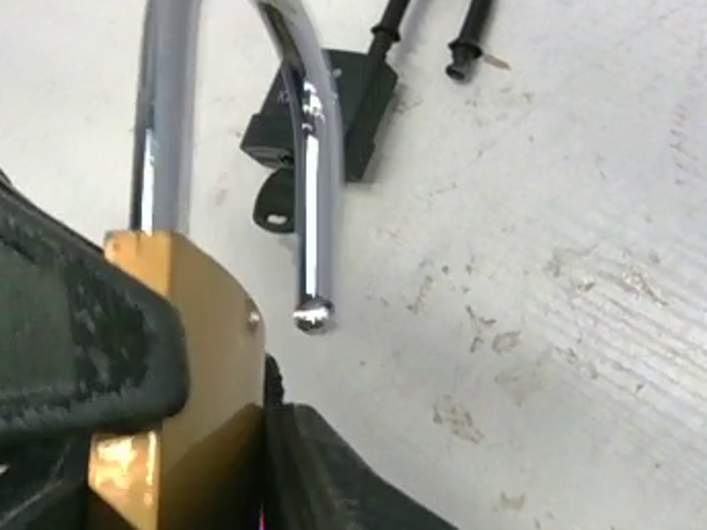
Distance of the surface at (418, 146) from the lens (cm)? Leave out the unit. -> 37.0
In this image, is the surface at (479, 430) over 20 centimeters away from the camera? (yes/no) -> Yes.
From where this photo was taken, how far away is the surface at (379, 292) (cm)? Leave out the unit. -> 35.7
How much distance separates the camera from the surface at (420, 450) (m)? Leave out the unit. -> 0.328
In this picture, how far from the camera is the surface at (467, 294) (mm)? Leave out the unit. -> 339
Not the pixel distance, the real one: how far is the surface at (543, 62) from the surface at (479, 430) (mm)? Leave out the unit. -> 140
